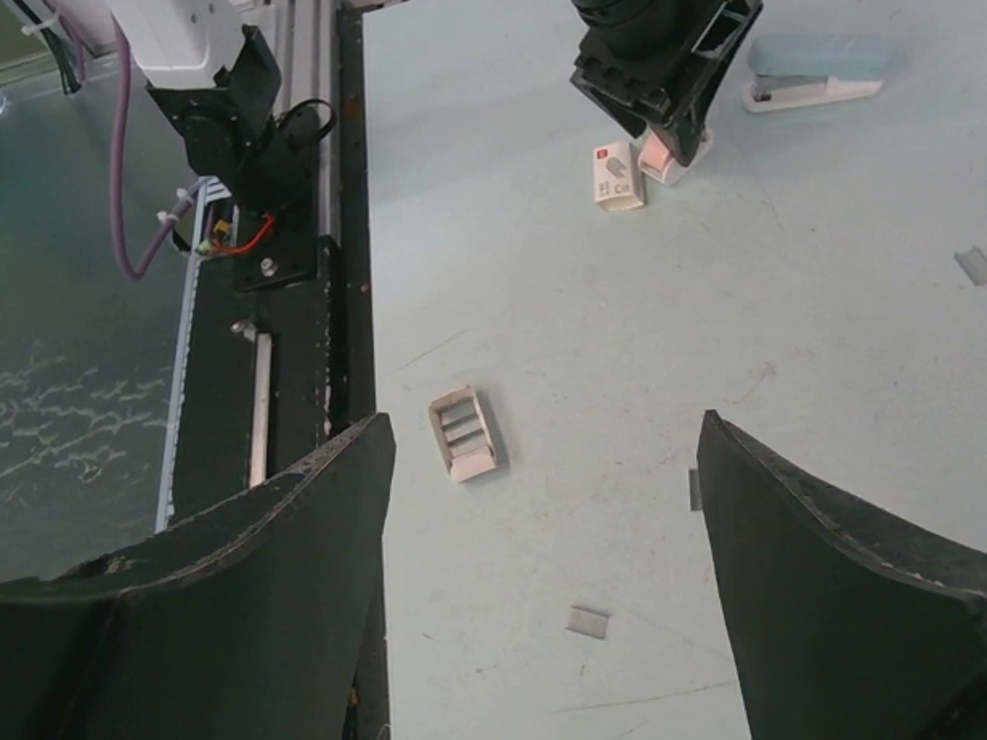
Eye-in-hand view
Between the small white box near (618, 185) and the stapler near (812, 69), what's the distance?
17.0 centimetres
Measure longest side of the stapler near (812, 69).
9.9 centimetres
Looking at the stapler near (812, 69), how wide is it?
5.2 centimetres
